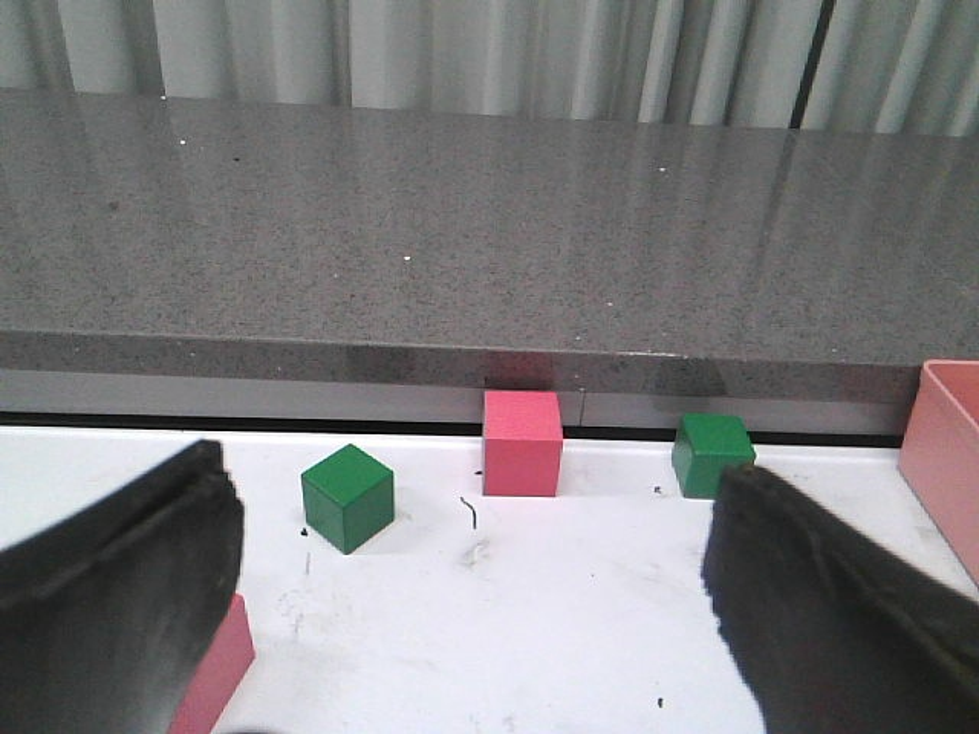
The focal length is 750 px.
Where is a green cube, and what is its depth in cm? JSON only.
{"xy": [348, 497], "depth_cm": 52.2}
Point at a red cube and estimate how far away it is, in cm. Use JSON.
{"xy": [520, 444], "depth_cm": 56.6}
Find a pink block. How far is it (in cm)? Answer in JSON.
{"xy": [213, 673], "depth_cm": 42.0}
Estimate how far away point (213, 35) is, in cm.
108.0
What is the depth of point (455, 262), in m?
0.723
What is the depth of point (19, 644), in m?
0.065
